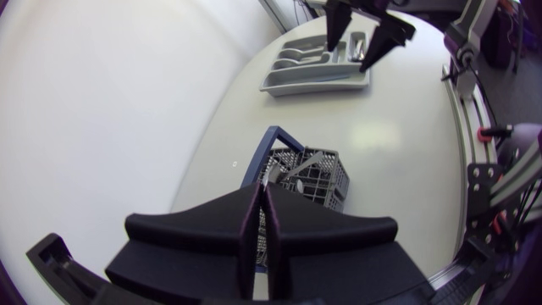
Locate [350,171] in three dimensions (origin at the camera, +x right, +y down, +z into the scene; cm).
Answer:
(18.7, 7.2, 37.9)

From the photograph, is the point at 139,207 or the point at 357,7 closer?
the point at 357,7

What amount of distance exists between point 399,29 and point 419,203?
0.299 m

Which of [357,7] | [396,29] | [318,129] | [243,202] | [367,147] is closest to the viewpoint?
[243,202]

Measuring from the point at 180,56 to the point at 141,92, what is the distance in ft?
0.795

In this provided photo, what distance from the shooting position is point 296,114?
0.561m

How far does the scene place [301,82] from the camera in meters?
0.620

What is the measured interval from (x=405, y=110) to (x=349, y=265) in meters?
0.464

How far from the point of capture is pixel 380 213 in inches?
11.67

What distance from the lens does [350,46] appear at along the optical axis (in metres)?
0.537

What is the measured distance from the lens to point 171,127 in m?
0.714

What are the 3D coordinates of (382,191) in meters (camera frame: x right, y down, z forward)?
(0.235, 0.104, 0.316)

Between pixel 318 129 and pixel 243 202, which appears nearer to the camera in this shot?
pixel 243 202

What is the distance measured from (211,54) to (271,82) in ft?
1.295

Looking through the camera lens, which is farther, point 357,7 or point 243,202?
point 357,7

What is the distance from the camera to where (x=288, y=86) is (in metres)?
0.566

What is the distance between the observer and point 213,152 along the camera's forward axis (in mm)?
703

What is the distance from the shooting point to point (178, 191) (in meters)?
0.724

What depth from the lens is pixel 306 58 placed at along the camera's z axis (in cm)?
67.0

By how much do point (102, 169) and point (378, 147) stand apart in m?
0.822

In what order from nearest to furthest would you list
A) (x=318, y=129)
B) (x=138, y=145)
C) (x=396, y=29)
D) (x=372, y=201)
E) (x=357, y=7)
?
(x=396, y=29), (x=357, y=7), (x=372, y=201), (x=318, y=129), (x=138, y=145)

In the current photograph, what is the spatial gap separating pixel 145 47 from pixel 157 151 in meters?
0.418

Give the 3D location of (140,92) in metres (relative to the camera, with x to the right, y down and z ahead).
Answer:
(-0.461, -0.171, 0.602)
